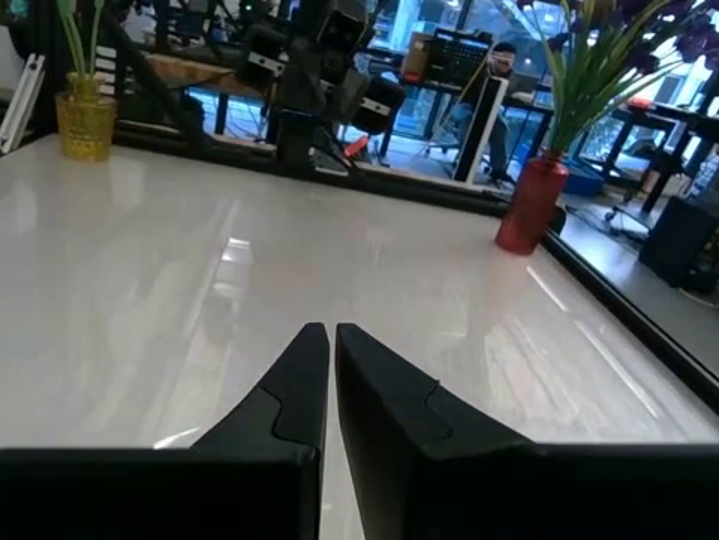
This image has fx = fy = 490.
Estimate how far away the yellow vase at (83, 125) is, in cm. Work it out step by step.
Physical size ~ 10.5 cm
Edges: (81, 159), (88, 76)
Size in the image = sqrt((88 - 81)**2 + (159 - 76)**2) = 83 px
Depth = focal length * physical size / size in the image = 490 * 10.5 / 83 = 62.0 cm
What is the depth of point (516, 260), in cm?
61.5
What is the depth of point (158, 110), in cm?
74.8
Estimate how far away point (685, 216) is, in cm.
307.1
